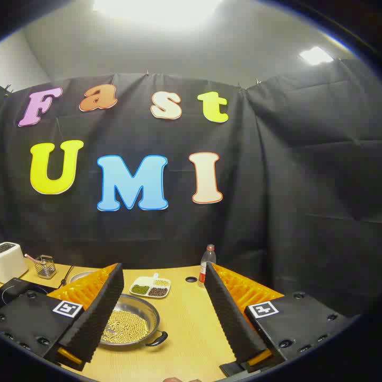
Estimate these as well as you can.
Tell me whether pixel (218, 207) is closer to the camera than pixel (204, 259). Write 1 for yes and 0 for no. 0
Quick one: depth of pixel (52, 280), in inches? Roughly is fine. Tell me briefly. I'd estimate 18 inches.
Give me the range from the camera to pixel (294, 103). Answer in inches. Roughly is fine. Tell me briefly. The depth is 30 inches.
